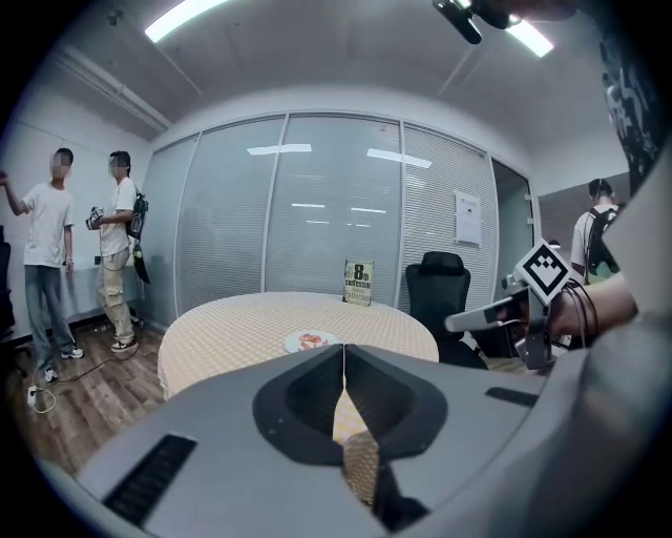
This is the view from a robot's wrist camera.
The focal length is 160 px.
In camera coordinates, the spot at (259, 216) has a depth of 1.22 metres.
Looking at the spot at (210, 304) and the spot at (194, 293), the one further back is the spot at (194, 293).
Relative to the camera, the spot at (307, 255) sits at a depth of 1.24 metres.
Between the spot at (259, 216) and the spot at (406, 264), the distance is 1.29 metres.
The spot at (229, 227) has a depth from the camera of 1.22 metres.
